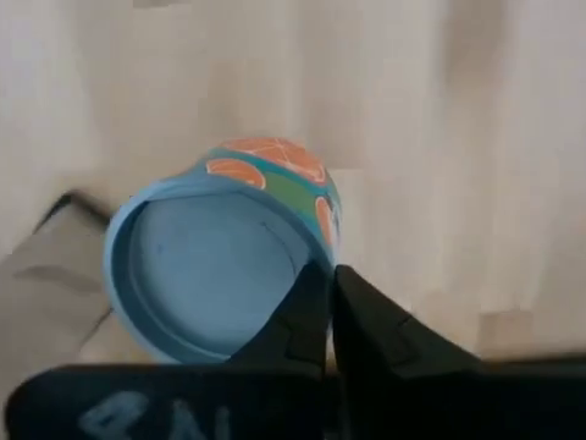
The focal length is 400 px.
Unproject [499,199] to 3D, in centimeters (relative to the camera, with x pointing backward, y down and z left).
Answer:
(-30.3, -1.5, -15.7)

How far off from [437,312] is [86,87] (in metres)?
0.313

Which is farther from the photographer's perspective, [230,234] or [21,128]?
[21,128]

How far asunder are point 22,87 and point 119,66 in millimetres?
64

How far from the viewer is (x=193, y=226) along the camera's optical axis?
0.105 m

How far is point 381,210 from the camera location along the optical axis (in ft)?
0.980

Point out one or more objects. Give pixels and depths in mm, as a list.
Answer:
- can [220, 249]: 106 mm

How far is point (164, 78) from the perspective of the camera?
0.835 feet

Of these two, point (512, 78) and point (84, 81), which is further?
point (512, 78)

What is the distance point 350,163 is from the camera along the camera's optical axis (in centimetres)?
28.4

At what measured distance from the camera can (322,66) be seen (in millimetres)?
260

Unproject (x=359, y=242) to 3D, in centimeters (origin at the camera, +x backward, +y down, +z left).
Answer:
(-30.6, 1.7, -5.1)

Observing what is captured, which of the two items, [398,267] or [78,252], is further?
[398,267]

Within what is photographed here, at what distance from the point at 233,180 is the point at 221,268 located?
2.4cm

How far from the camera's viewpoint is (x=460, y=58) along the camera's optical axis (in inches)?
10.46

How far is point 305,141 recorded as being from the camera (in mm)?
275

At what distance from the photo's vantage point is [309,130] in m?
0.274

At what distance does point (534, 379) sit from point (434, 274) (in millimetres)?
302
